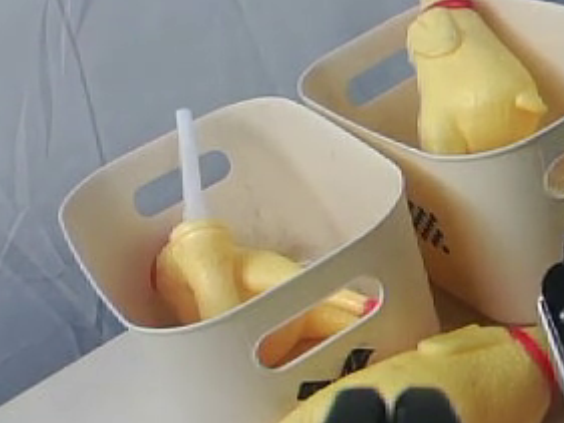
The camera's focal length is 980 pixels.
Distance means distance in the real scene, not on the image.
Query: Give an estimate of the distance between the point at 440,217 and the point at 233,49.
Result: Approx. 36.3 cm.
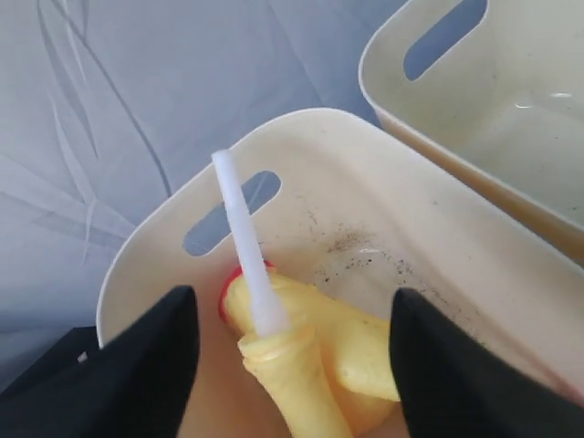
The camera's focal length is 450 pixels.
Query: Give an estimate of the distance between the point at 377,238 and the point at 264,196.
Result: Approx. 9.4 cm.
